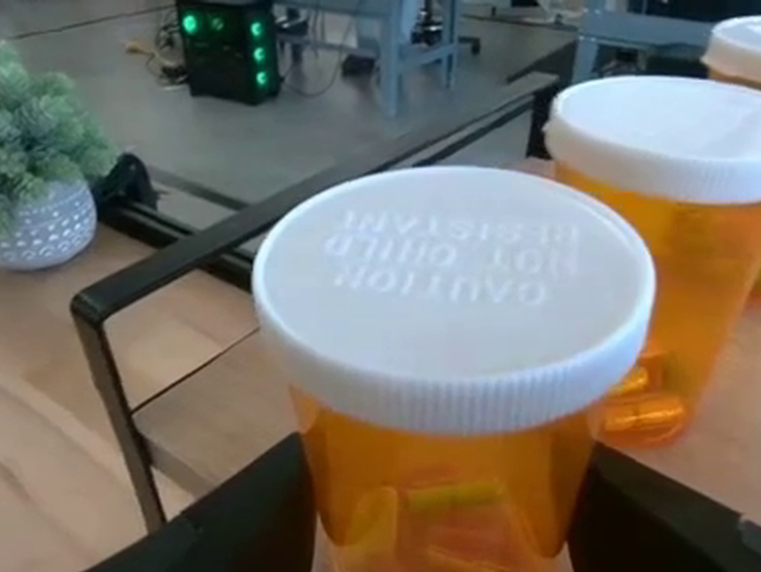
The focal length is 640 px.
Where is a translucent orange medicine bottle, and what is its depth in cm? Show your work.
Location: (453, 282)
Opposite edges: (264, 337), (586, 461)
Size in pixels = √((586 − 264)² + (461 − 337)²) = 345 px
True size ≈ 4.3 cm
Distance = focal length × true size ÷ size in pixels = 640 × 4.3 ÷ 345 = 8.0 cm
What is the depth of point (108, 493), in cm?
31.2
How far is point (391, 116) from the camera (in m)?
3.239
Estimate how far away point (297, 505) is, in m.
0.085
